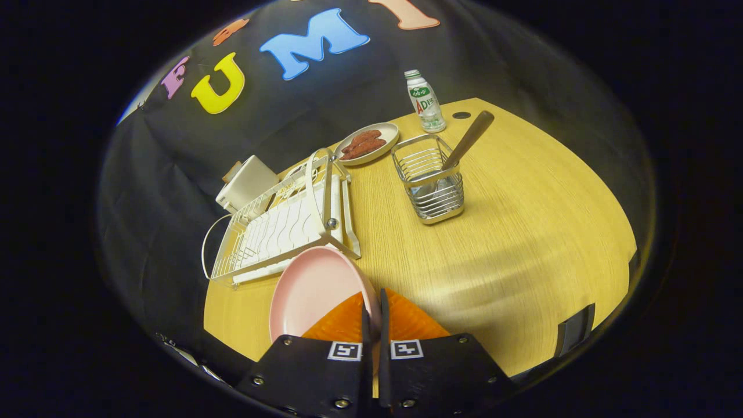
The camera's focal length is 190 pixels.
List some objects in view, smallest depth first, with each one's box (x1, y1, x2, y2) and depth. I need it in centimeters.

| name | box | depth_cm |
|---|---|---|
| metal wire basket | [391, 134, 464, 224] | 23.3 |
| white green bottle | [404, 70, 446, 133] | 34.9 |
| brown sausage | [340, 138, 387, 160] | 47.3 |
| white plate | [334, 122, 399, 166] | 49.8 |
| white toaster | [215, 155, 279, 214] | 50.0 |
| white dish rack | [201, 148, 360, 289] | 54.7 |

